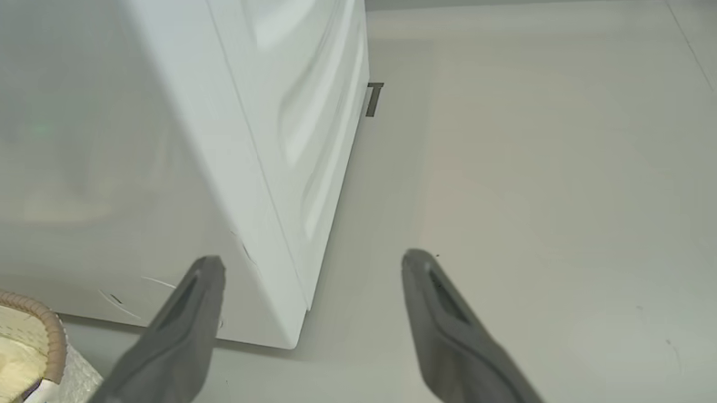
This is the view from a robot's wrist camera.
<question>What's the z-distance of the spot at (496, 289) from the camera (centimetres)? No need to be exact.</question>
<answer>45 cm</answer>
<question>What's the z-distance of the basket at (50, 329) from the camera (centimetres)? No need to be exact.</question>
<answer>29 cm</answer>
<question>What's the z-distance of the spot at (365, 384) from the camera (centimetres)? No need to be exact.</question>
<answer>39 cm</answer>
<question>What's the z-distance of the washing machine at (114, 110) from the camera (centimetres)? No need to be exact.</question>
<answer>19 cm</answer>
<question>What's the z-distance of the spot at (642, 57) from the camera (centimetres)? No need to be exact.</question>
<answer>67 cm</answer>
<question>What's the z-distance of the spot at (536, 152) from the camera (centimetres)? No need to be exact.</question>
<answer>57 cm</answer>
